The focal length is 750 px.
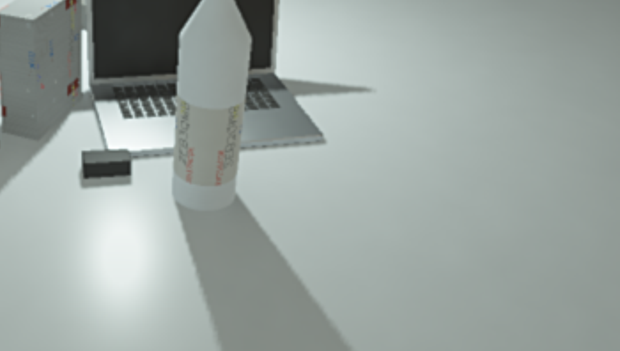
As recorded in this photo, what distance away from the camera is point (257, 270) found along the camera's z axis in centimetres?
92.3

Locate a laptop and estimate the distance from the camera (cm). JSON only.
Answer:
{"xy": [146, 48], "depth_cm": 125.2}

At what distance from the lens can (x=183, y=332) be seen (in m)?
0.817

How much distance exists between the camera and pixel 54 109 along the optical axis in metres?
1.114

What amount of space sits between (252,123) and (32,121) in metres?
0.344

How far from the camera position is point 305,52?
1.489 m

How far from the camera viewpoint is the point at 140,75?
126.7 cm

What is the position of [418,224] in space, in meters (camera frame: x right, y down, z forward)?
(0.138, 0.062, 1.055)

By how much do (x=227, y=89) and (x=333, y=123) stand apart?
0.372m

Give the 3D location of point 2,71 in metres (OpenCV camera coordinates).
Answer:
(-0.445, -0.150, 1.035)

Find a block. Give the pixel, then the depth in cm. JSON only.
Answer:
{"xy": [107, 163], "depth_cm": 102.2}

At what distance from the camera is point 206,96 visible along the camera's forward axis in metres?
0.912

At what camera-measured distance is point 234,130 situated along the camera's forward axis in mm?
959

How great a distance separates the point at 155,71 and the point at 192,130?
37.3 cm

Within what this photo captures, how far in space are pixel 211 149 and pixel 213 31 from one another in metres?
0.158

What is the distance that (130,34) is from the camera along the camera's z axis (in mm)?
1230
